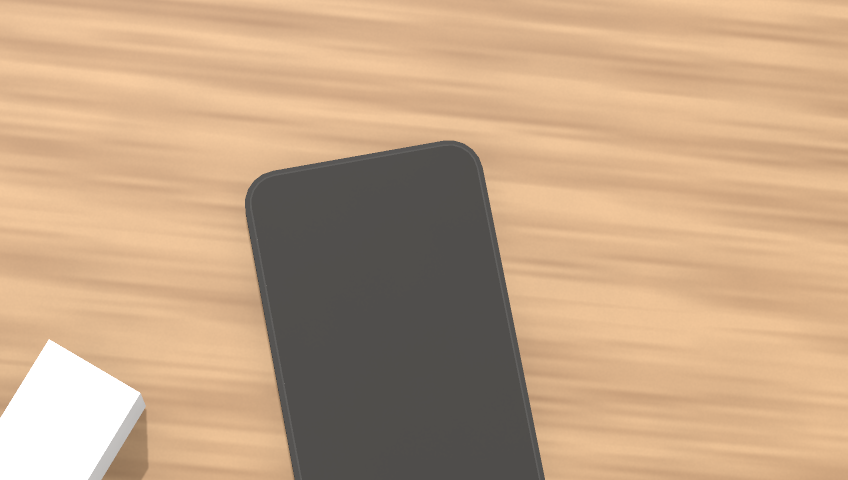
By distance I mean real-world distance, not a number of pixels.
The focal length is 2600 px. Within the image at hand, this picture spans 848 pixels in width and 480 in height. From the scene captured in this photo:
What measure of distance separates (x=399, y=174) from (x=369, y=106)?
2.6 centimetres

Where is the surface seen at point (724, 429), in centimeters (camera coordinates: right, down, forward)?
(9.1, 5.8, 79.0)

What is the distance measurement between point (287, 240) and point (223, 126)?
0.043 m

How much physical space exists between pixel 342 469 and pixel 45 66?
0.506 ft

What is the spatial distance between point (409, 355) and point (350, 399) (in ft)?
0.073

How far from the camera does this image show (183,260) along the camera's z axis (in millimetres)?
790

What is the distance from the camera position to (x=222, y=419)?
2.565 ft

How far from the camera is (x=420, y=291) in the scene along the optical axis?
0.784m

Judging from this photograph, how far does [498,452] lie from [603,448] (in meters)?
0.034

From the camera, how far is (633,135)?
31.68 inches

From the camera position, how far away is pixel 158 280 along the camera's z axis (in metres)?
0.788

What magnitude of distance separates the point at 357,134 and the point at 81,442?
132 millimetres

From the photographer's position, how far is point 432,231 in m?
0.787

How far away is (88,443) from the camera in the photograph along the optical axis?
0.742 metres

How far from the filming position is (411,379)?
779mm

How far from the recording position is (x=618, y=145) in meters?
0.804

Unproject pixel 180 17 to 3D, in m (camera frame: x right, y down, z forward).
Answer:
(-0.075, -0.069, 0.803)

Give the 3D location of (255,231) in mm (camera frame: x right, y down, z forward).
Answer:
(-51, -3, 784)
